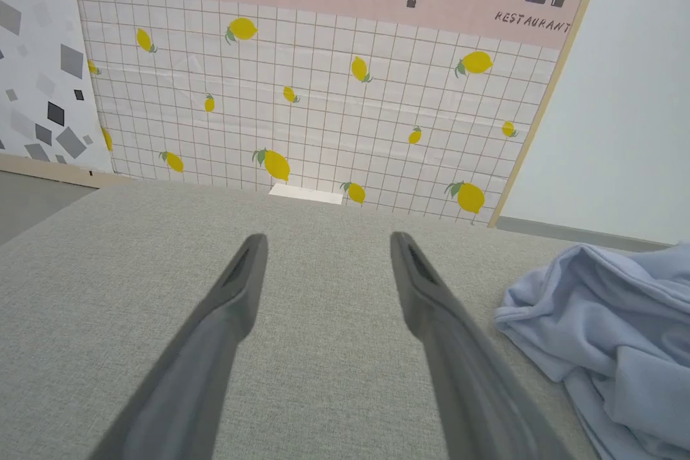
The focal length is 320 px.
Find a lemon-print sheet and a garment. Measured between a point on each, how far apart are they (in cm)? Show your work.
Lemon-print sheet: pixel (371, 110), depth ≈ 82.2 cm
Garment: pixel (615, 318), depth ≈ 20.1 cm
Difference across the image ≈ 35.8 cm
Depth difference = 82.2 − 20.1 = 62.1 cm
Straight-line distance = √(difference across the image² + depth difference²) = √(35.8² + 62.1²) = 71.7 cm
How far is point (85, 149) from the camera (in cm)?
100.3
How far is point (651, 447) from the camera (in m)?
0.168
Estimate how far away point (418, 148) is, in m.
0.852
